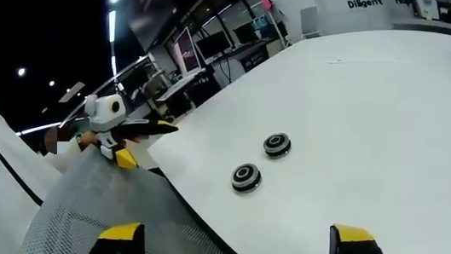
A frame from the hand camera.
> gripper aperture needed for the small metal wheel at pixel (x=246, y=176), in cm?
4.3
